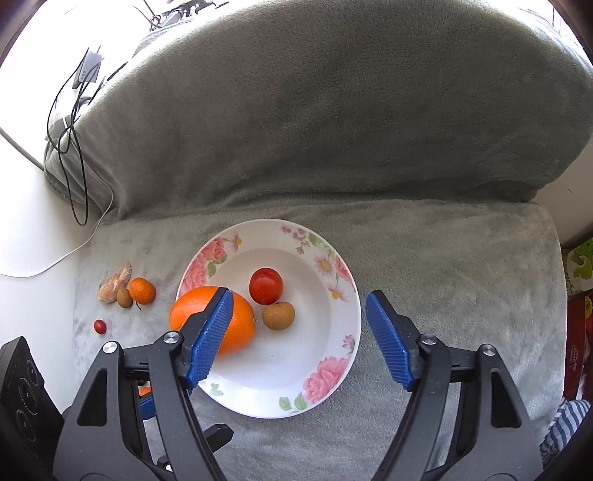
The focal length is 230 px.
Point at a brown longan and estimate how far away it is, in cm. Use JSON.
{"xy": [279, 315], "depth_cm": 18.1}
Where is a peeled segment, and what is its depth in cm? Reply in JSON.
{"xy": [115, 283], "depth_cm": 26.0}
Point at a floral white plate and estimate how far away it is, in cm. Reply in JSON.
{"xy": [334, 355], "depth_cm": 15.6}
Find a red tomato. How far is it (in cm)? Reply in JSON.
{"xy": [266, 285], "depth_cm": 18.5}
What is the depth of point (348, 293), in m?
0.17
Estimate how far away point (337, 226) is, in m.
0.22
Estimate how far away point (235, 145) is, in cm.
19.8
